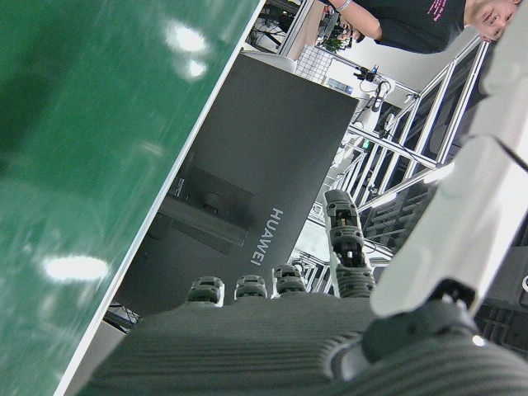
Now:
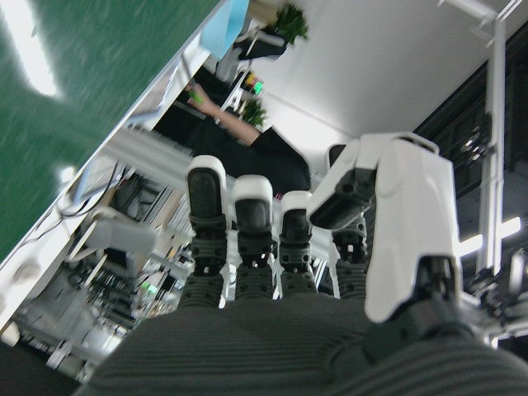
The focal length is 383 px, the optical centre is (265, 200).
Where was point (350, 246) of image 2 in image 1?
moved
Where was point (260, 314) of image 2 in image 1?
on the gripper
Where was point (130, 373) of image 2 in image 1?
on the gripper
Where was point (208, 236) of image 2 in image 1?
moved
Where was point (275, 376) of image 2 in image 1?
on the gripper
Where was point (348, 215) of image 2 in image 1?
moved
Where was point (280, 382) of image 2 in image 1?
on the gripper
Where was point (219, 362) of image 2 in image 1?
on the gripper
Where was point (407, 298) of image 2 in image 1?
on the gripper
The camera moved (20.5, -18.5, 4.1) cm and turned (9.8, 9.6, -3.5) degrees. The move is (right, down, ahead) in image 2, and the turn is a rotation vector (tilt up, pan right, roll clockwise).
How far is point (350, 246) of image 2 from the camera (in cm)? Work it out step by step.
Same point in image 1: it moved, so can't triangulate
Depth ≈ 17.9 cm
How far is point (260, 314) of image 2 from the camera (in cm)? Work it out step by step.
Same point in image 1: it moves with the camera, so can't triangulate
Depth ≈ 9.8 cm
